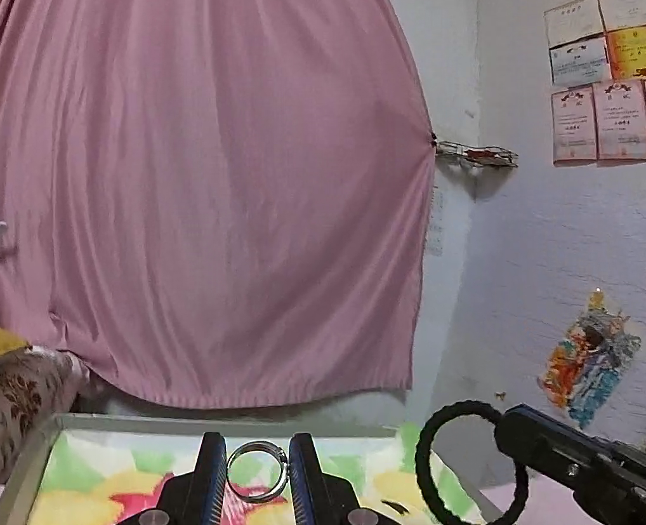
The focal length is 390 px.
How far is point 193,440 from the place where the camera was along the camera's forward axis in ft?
1.00

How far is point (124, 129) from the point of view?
109.4 cm

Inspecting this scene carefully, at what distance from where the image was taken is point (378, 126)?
1331mm

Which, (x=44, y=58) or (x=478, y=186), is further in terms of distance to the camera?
(x=478, y=186)

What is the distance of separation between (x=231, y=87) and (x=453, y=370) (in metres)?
1.33

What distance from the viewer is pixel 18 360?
2.129 feet

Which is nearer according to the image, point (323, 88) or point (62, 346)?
point (62, 346)

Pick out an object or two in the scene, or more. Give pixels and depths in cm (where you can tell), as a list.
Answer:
- silver bangle (257, 471)
- tray (22, 476): 17.5 cm
- colourful patterned liner (111, 495): 21.6 cm
- pink curtain (136, 159): 111.3 cm

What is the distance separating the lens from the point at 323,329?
1.35 meters

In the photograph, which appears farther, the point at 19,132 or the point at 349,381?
the point at 349,381

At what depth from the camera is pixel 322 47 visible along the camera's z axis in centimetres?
123.4

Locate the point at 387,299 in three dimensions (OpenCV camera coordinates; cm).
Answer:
(23.6, 13.1, 141.5)

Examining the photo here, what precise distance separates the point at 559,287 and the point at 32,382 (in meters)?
1.47

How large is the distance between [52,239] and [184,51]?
2.460 ft

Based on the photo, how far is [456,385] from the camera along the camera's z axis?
146.5 cm

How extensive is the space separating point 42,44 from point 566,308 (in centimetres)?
192.1

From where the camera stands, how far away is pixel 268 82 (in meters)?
1.20

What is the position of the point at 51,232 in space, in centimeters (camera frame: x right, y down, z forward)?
(-84.8, -14.1, 103.2)
